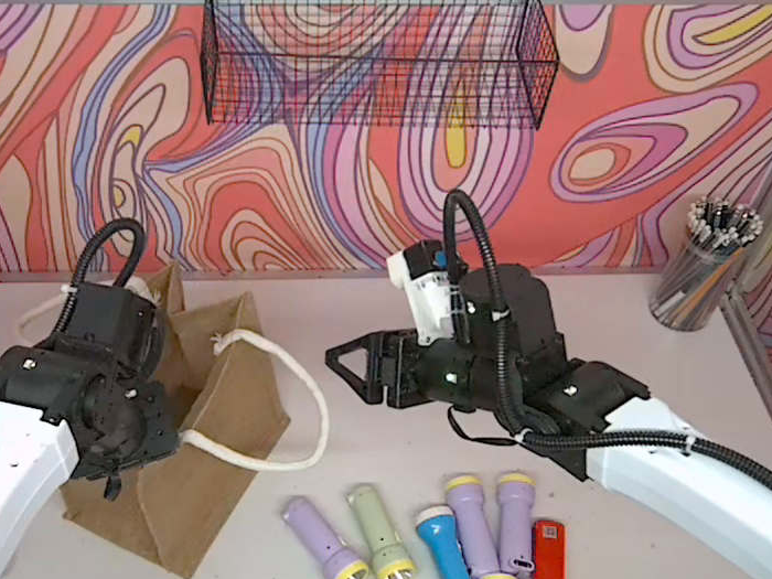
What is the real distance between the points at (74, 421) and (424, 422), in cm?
32.3
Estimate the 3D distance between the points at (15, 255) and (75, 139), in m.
0.24
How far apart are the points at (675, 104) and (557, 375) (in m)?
0.60
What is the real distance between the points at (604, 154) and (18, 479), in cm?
91.5
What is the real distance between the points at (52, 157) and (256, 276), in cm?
34.4
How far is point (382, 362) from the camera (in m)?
0.71
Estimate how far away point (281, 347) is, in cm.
84.6
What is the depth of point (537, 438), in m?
0.60
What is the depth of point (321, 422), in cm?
84.0
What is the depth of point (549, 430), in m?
0.60
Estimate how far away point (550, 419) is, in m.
0.60
